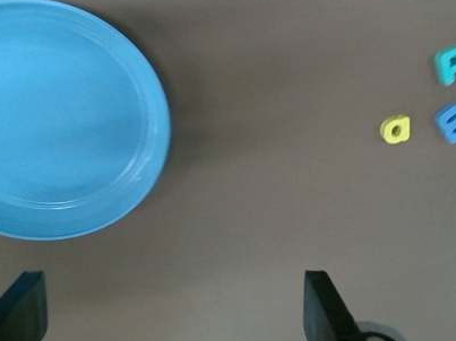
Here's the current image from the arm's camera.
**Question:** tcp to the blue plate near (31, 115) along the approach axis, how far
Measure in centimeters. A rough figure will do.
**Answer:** ~18 centimeters

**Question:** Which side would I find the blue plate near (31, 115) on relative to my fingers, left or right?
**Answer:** left

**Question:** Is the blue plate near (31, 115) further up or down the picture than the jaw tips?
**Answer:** up

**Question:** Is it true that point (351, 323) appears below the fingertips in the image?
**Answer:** yes

